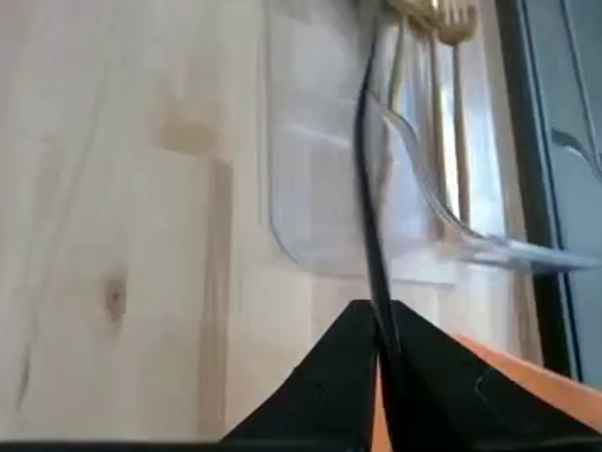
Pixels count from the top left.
Operator: Guess how far point (x=271, y=237) is from the lens.
Robot: about 10.4 inches
Operator: Range to point (x=190, y=424)?
Robot: about 8.6 inches
Operator: Which of these two is further from the camera: point (x=447, y=149), point (x=71, y=90)?
Robot: point (x=447, y=149)
Operator: What's the distance to point (x=154, y=263) from the camera position?
Robot: about 9.0 inches
Operator: What's the camera depth reading for point (x=337, y=366)?
Robot: about 3.0 inches
Operator: I'd like to know the distance between point (x=447, y=149) and point (x=71, y=90).
Robot: about 8.9 inches
Operator: what is distance of point (x=393, y=80) to the camera
Robot: about 13.5 inches
